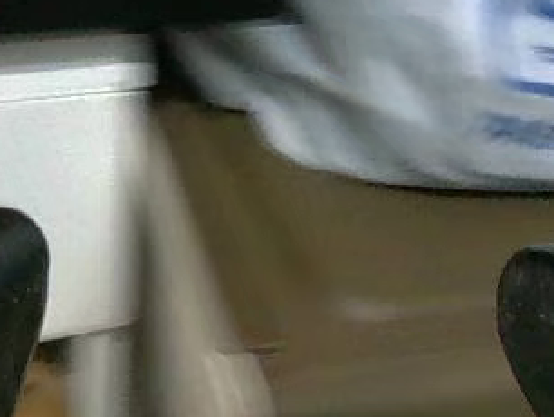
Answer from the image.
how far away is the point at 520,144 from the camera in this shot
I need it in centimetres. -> Approx. 35.0 centimetres.
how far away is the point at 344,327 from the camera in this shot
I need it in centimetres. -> Approx. 26.0 centimetres.
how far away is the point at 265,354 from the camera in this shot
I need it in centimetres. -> Approx. 23.4 centimetres.
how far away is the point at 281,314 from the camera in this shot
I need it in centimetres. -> Approx. 25.3 centimetres.
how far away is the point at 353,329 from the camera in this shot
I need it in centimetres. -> Approx. 26.0 centimetres.
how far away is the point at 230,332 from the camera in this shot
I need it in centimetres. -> Approx. 24.0 centimetres.
